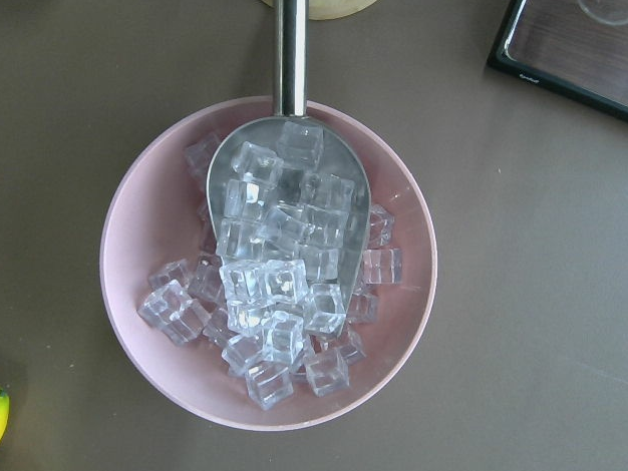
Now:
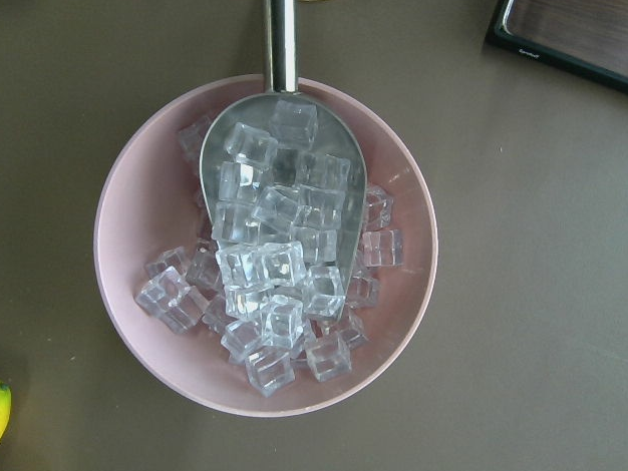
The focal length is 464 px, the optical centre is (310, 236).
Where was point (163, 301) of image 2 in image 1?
[165, 313]
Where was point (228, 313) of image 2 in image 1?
[229, 327]
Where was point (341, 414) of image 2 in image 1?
[337, 427]
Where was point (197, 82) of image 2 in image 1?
[203, 97]
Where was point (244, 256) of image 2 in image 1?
[247, 272]
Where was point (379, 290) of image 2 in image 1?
[378, 306]
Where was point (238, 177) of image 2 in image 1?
[244, 195]
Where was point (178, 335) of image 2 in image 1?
[178, 347]
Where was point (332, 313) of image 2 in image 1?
[332, 330]
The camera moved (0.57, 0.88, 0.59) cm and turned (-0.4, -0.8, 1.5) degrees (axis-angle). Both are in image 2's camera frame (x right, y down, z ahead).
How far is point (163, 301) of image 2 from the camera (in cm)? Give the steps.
In image 1: (165, 313)
Lens distortion: small
Without the rotation = (165, 313) rotated by (0.4, 0.8, -1.5) degrees = (174, 313)
Parallax in y = 313 − 301 = 12 px
Pixels from centre = 313 − 236 = 77 px
Depth = (focal length × move down − pixels from centre × move ahead) / parallax = (464 × 0.88 − 77 × 0.59) / 12 = (408.32 − 45.43) / 12 = 362.89 / 12 = 30.2 cm
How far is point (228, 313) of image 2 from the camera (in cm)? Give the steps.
In image 1: (229, 327)
Lens distortion: small
Without the rotation = (229, 327) rotated by (0.4, 0.8, -1.5) degrees = (238, 325)
Parallax in y = 325 − 313 = 12 px
Pixels from centre = 325 − 236 = 89 px
Depth = (focal length × move down − pixels from centre × move ahead) / parallax = (464 × 0.88 − 89 × 0.59) / 12 = (408.32 − 52.51) / 12 = 355.81 / 12 = 29.7 cm
